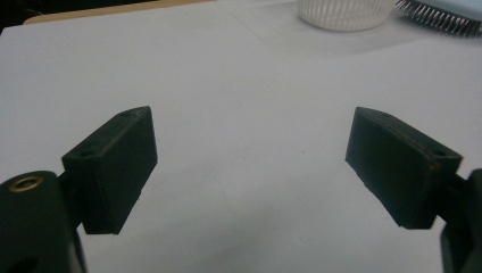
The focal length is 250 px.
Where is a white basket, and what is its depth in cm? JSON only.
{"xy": [343, 15], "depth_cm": 29.8}
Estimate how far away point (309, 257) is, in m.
0.124
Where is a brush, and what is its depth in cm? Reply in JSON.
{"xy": [453, 16], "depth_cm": 30.8}
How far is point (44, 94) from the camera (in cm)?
21.1
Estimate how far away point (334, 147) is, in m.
0.177
